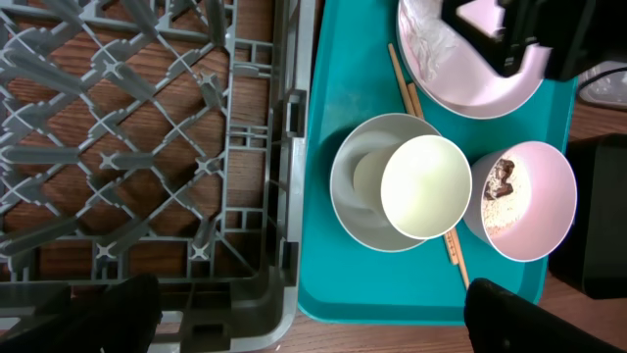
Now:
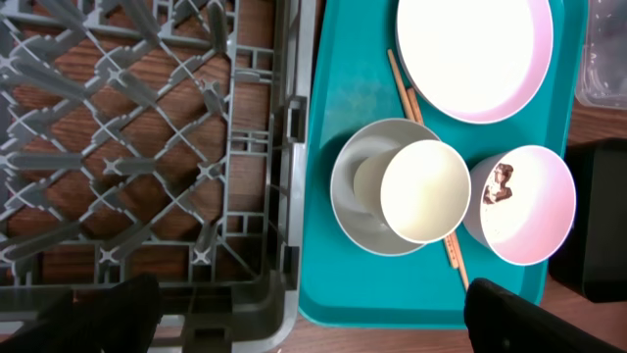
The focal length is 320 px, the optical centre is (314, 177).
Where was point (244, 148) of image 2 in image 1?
[243, 143]
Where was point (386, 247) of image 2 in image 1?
[386, 243]
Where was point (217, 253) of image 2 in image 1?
[215, 249]
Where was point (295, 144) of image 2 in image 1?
[294, 139]
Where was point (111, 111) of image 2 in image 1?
[108, 105]
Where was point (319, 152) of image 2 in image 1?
[319, 147]
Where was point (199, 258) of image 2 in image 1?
[197, 254]
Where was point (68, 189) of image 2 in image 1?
[64, 184]
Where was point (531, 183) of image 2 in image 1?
[532, 179]
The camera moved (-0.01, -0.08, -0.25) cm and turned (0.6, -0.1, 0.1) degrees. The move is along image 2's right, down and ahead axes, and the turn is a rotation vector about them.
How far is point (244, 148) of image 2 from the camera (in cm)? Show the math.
Same point in image 1: (243, 143)
Lens distortion: small
With the camera's turn undone = (243, 143) rotated by (-0.6, 0.1, -0.1) degrees = (244, 147)
Shift in y = 147 - 148 = -1 px, too small to triangulate
Estimated depth ≈ 28.4 cm
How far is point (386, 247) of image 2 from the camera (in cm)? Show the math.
Same point in image 1: (386, 243)
Lens distortion: small
With the camera's turn undone = (386, 243) rotated by (-0.6, 0.1, -0.1) degrees = (387, 246)
Shift in x = 387 - 386 = 1 px, too small to triangulate
Estimated depth ≈ 28.3 cm
